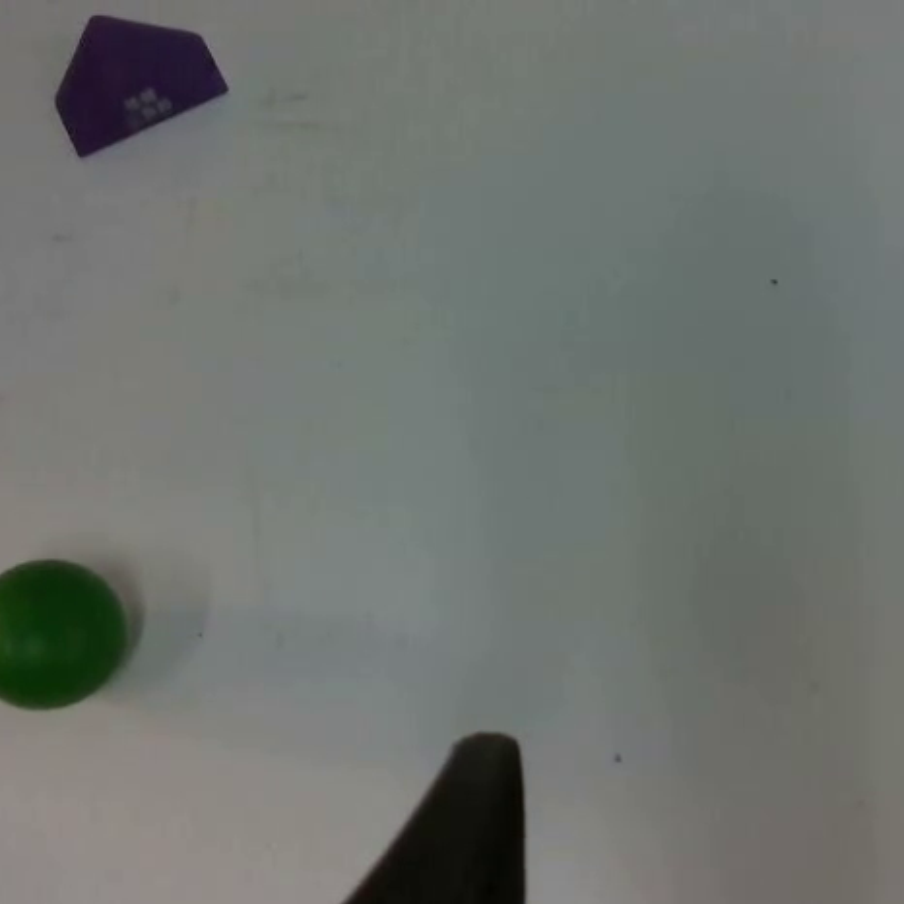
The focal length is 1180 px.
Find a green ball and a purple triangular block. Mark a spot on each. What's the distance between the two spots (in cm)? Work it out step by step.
Green ball: at (45, 625), depth ≈ 34.8 cm
Purple triangular block: at (136, 76), depth ≈ 42.7 cm
Offset across the image ≈ 18.8 cm
Depth offset = 42.7 − 34.8 = 7.9 cm
Straight-line distance = √(offset across the image² + depth offset²) = √(18.8² + 7.9²) = 20.4 cm
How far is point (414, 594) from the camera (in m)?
0.384
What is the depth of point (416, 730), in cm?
37.1
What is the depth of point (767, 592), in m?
0.380
